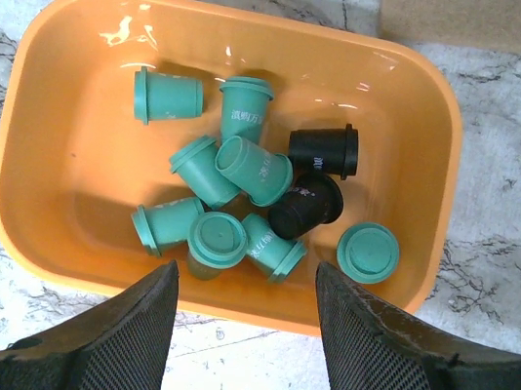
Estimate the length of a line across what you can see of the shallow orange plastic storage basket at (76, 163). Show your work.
Actual span ≈ 24.4 cm
Opposite edges: (2, 118), (450, 207)
Span in the image = sqrt((450 - 2)^2 + (207 - 118)^2) = 457 px
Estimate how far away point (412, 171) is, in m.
0.241
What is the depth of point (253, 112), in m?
0.239
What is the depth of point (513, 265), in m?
0.272
